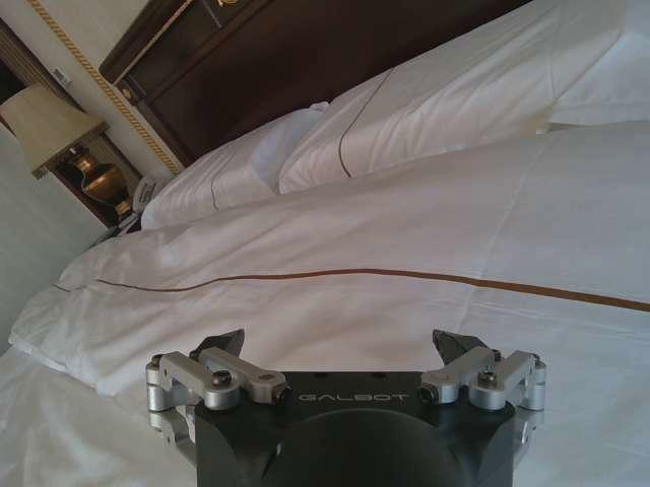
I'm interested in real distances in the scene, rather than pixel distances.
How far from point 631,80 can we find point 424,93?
296mm

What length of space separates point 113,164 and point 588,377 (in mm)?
2288

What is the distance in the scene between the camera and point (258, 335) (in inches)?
14.12

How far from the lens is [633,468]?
0.532ft

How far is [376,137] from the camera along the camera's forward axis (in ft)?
2.370

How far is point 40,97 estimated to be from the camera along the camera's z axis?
5.884 ft

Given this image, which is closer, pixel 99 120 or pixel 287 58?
pixel 287 58

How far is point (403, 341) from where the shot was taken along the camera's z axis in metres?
0.250

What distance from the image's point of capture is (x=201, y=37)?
1.288m

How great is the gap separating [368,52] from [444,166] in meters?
0.789

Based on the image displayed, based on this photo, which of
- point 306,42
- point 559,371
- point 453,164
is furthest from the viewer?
point 306,42

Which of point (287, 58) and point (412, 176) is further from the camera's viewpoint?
point (287, 58)

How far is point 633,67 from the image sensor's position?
482 mm

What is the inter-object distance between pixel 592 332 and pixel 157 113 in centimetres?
182.8

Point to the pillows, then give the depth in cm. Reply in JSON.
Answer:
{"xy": [255, 167], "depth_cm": 109.7}

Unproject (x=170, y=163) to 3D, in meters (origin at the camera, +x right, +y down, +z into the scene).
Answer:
(-0.756, -0.418, 1.993)

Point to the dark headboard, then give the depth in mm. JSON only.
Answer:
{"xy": [306, 52], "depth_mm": 1138}

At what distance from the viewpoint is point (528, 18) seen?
0.690m

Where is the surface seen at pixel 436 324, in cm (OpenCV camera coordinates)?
(7.2, 4.8, 24.7)
